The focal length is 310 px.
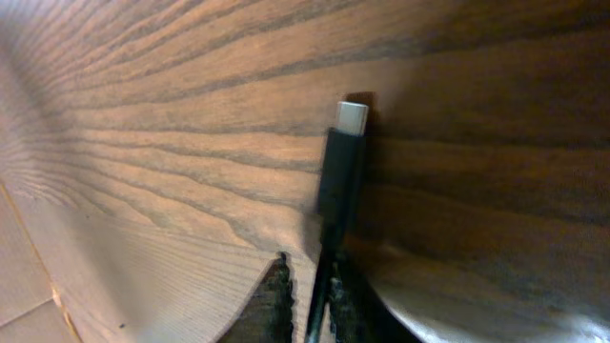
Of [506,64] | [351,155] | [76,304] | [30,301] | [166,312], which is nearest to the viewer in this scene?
[506,64]

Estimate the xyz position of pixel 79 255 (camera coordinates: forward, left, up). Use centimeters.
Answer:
(36.3, 26.4, -10.2)

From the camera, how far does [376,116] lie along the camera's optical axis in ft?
0.237

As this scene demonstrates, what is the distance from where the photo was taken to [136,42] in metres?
0.126

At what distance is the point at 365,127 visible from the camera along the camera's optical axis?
7.5cm

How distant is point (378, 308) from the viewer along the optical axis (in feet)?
0.216

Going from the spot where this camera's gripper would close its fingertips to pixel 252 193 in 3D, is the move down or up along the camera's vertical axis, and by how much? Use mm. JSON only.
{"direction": "up", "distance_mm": 26}

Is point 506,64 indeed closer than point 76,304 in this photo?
Yes

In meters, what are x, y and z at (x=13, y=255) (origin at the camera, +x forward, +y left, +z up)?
(0.644, 0.606, -0.180)

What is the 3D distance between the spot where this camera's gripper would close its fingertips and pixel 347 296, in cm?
2.6

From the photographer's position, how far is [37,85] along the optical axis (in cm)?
23.4

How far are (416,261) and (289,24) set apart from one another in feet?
0.225

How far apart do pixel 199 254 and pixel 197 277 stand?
2.0 centimetres

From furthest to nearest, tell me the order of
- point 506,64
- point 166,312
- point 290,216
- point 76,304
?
point 76,304, point 166,312, point 290,216, point 506,64

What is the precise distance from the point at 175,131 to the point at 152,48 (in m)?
0.033

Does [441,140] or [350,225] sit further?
[350,225]

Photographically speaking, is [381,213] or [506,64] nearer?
[506,64]

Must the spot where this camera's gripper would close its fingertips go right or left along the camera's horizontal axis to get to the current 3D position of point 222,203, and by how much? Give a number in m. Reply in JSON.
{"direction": "left", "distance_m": 0.032}

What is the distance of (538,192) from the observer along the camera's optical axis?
0.057m

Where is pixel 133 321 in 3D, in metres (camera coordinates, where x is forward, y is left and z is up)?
(0.300, 0.165, -0.149)

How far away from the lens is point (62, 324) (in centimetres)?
70.5

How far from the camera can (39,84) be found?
22.9 centimetres

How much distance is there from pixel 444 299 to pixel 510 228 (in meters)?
0.026

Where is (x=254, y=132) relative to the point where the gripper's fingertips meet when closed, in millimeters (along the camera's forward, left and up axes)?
(5, 15, 47)

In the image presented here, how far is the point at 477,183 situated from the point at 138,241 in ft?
0.694

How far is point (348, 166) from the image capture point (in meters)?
0.076
